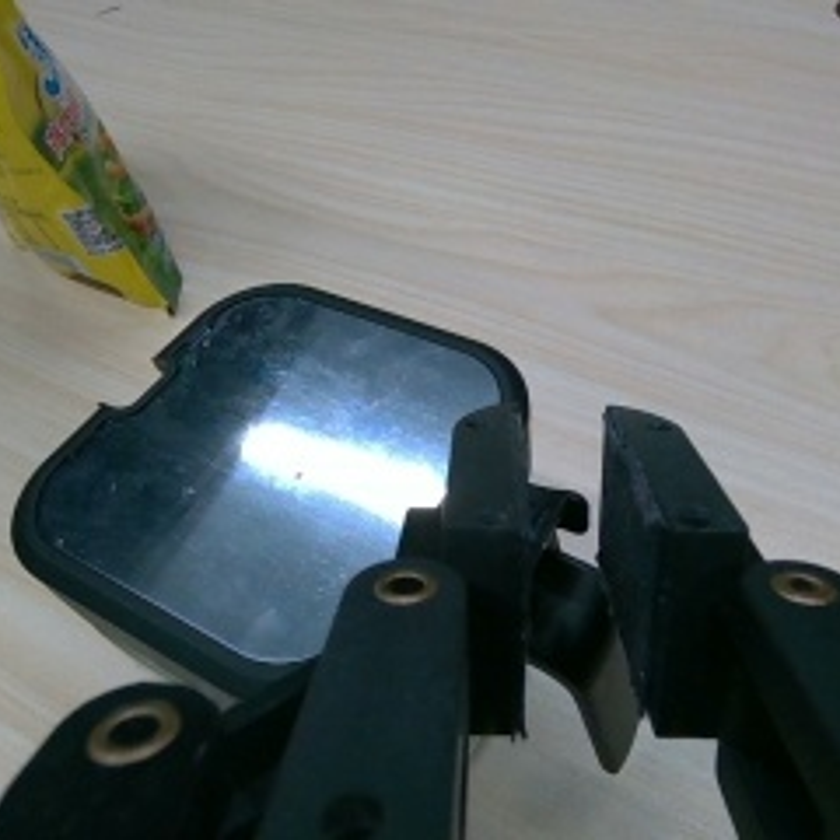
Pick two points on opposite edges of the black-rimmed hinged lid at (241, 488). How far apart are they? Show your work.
True size ≈ 6.9 cm
Edges: (119, 629), (390, 317)
Size in pixels = √((390 − 119)² + (629 − 317)²) = 413 px
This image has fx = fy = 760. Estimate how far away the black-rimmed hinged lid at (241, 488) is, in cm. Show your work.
Depth = focal length × true size ÷ size in pixels = 760 × 6.9 ÷ 413 = 12.7 cm
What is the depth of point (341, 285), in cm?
28.9
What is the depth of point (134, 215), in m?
0.27
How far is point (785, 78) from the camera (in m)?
0.36
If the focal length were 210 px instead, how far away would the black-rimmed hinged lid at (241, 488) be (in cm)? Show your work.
Depth = focal length × true size ÷ size in pixels = 210 × 6.9 ÷ 413 = 3.5 cm
